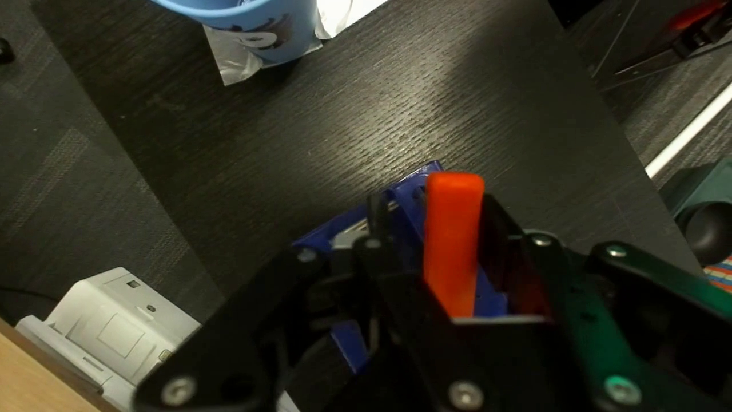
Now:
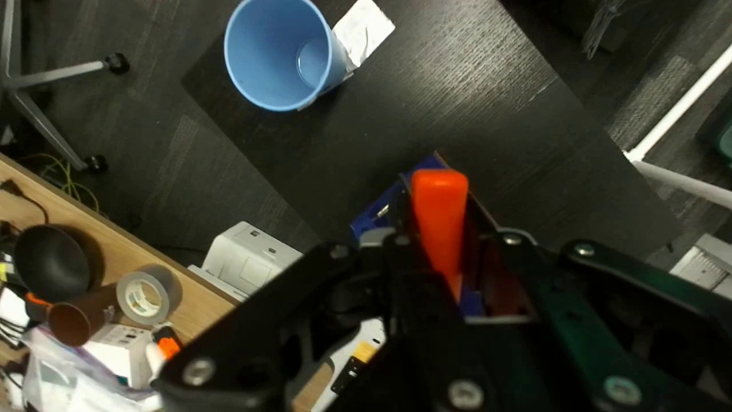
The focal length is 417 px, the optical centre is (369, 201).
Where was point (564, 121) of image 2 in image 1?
[604, 166]
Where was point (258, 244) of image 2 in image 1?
[133, 298]
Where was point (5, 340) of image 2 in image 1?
out of view
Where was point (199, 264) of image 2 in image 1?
[43, 316]
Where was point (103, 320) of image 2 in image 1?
out of view
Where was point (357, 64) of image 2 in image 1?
[330, 33]
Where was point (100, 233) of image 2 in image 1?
out of view
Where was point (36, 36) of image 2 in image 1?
out of view
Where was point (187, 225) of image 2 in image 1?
[42, 262]
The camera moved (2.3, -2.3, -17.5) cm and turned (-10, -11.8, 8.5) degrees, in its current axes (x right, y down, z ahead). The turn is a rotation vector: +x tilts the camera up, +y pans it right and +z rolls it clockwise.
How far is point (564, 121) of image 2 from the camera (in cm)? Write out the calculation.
Match in image 1: (604, 166)
Lens distortion: small
Corrected for the turn = (604, 166) rotated by (10, 11.8, -8.5) degrees = (732, 30)
Parallax in x = 732 - 564 = 168 px
Pixels from centre = 732 - 369 = 363 px
Depth = (focal length * move right - pixels from centre * move ahead) / parallax = (417 * 2.3 - 363 * (-17.5)) / 168 = (959.1 - (-6352.5)) / 168 = 7311.6 / 168 = 43.5 cm
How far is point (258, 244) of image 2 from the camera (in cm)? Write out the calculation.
Match in image 1: (133, 298)
Lens distortion: small
Corrected for the turn = (133, 298) rotated by (10, 11.8, -8.5) degrees = (250, 243)
Parallax in x = 250 - 258 = -8 px, too small to triangulate
Estimated depth ~ 157.5 cm
